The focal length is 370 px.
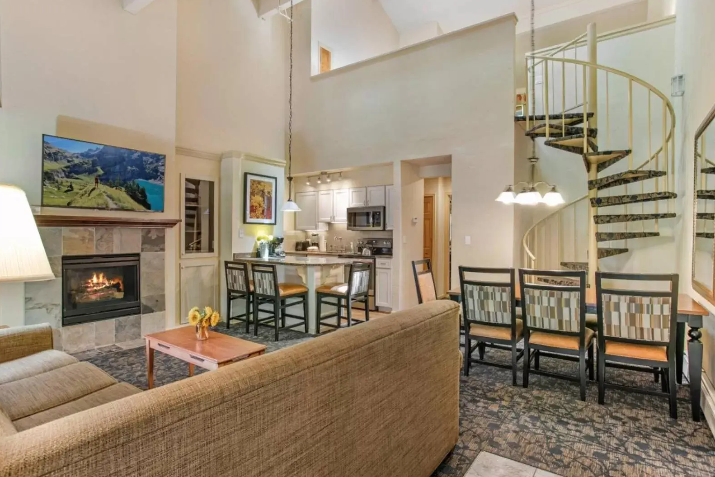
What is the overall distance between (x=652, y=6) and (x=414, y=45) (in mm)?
3605

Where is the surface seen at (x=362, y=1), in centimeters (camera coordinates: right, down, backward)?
(11, -485, -761)

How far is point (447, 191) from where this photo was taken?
6965mm

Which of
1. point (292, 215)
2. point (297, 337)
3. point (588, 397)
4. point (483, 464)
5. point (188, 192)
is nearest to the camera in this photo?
point (483, 464)

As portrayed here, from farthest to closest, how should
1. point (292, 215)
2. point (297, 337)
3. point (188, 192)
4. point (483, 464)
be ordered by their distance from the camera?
point (292, 215) > point (188, 192) > point (297, 337) > point (483, 464)

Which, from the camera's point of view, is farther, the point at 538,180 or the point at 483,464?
the point at 538,180

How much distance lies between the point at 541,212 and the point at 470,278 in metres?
1.46

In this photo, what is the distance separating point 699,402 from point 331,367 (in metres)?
2.73

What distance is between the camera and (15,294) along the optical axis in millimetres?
3466

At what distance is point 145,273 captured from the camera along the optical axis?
4.40 m

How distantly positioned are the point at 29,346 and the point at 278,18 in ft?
20.7

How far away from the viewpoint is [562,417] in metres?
2.48

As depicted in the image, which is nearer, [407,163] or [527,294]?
[527,294]

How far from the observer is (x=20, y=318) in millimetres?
3511

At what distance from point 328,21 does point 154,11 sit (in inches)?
142

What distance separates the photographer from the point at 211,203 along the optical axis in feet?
18.1

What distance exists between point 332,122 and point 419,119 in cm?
164

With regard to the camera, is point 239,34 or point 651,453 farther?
point 239,34

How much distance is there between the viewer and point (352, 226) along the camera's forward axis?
6.47 m

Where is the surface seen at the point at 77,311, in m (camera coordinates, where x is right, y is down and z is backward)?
(-2.94, 0.77, -3.89)

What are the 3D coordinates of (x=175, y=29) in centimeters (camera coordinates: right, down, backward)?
(-228, -262, -465)

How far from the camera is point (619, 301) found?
2.51m

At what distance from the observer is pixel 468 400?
275 centimetres
